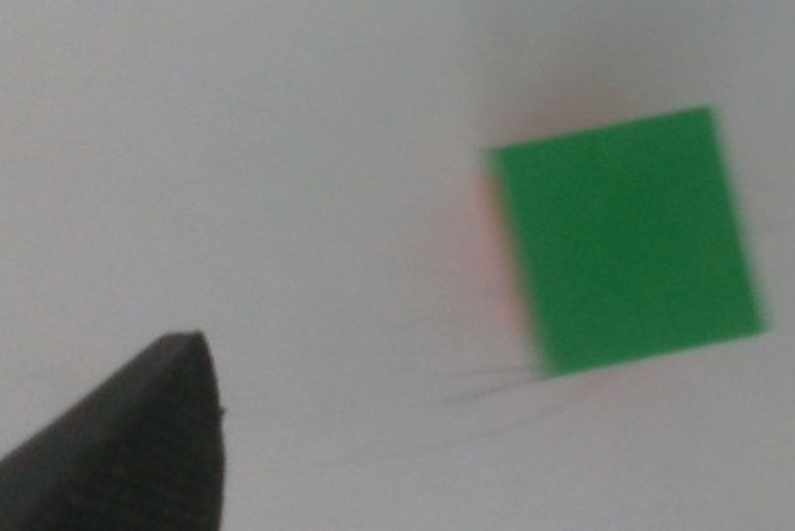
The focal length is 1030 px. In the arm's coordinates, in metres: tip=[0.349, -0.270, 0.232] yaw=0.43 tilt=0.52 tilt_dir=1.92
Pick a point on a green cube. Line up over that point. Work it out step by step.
Green cube: pixel (625, 238)
Going straight down, the gripper lands at: (526, 344)
Offset right in the picture ≈ 0.020 m
Offset up in the picture ≈ 0.020 m
Picture right, in the arm's axes = (cos(yaw), sin(yaw)) = (cos(0.43), sin(0.43)) = (0.909, 0.417)
Picture up, in the arm's axes = (-sin(yaw), cos(yaw)) = (-0.417, 0.909)
Move = offset right × picture right + offset up × picture up = 0.020 × (0.909, 0.417) + 0.020 × (-0.417, 0.909) = (0.010, 0.027) m
Goal = tip + move = (0.349, -0.270) + (0.010, 0.027) = (0.359, -0.243) m
Length of the move = √(0.010² + 0.027²) = 0.029 m
Lined up before moving (within 0.02 m)? 0.029 ≥ 0.02, so no
